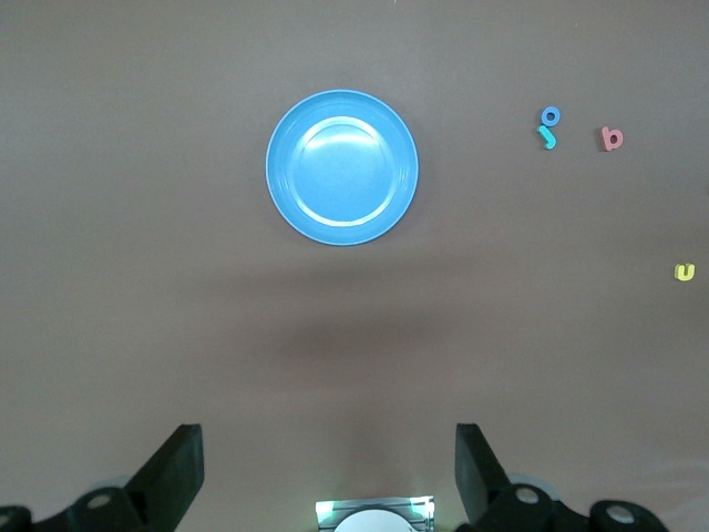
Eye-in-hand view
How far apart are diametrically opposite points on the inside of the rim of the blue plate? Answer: Around 0.184 m
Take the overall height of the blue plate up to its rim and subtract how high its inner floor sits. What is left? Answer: Around 0.016 m
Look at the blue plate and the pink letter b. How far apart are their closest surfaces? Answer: Around 0.250 m
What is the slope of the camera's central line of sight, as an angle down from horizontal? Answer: Around 77 degrees
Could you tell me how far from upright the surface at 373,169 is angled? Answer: Around 88 degrees
